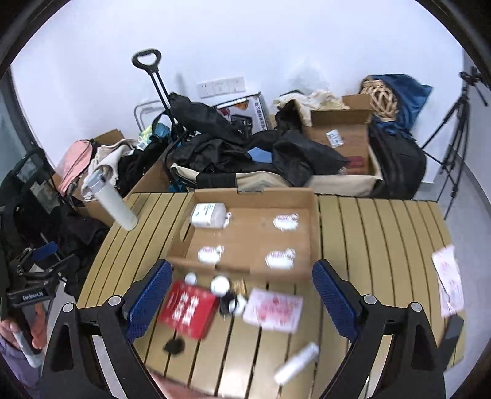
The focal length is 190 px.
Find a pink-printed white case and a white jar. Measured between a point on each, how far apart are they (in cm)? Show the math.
Pink-printed white case: at (273, 309), depth ≈ 31.8 cm
White jar: at (209, 215), depth ≈ 46.4 cm
Gap across the image ≈ 22.2 cm
Depth gap = 46.4 - 31.8 = 14.6 cm
Distance = √(gap across the image² + depth gap²) = √(22.2² + 14.6²) = 26.6 cm
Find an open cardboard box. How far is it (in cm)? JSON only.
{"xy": [313, 227], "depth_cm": 37.1}
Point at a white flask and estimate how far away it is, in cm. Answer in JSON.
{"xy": [111, 205], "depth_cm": 46.5}
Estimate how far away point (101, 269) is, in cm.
46.4
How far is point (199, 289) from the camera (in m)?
0.356
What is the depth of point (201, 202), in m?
0.522
